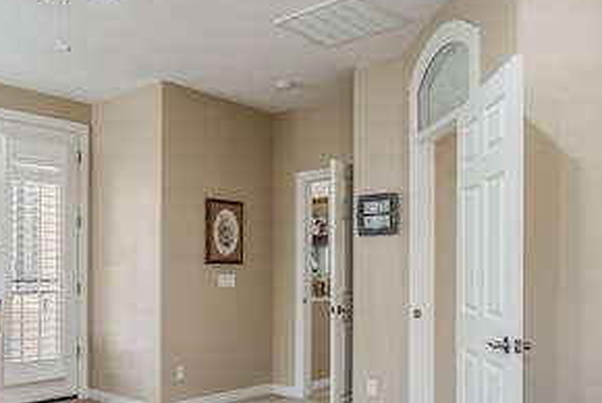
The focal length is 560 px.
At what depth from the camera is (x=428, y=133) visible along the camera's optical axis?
3.77 meters

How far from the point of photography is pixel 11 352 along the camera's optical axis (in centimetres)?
428

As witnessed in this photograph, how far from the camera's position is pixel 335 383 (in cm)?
440

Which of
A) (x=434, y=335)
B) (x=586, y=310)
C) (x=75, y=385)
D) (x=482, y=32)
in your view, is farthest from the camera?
(x=75, y=385)

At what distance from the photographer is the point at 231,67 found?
4410mm

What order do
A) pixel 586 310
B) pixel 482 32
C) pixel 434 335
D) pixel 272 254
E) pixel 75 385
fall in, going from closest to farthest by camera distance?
1. pixel 586 310
2. pixel 482 32
3. pixel 434 335
4. pixel 75 385
5. pixel 272 254

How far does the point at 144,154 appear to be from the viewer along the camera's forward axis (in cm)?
469

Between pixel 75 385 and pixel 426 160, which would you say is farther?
pixel 75 385

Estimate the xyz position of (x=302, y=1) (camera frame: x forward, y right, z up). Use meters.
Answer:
(3.38, -0.03, 1.11)

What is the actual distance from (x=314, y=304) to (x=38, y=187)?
2.93 m

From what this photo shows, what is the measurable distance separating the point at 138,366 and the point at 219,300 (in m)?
0.95

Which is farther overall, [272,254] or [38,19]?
[272,254]

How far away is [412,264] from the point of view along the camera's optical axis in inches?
154

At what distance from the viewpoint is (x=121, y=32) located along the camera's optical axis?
3.61 meters

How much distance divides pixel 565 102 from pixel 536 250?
61 cm

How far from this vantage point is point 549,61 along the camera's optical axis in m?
2.66

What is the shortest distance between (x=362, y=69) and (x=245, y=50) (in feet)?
3.03

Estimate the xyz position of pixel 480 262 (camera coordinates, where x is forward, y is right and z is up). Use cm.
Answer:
(263, 76, -29)

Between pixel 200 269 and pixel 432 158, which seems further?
pixel 200 269

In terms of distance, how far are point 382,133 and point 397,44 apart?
60 centimetres

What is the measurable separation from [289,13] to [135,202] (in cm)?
210

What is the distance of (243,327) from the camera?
5.24 metres

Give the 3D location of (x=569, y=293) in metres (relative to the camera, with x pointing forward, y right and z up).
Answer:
(2.49, 1.07, -0.39)
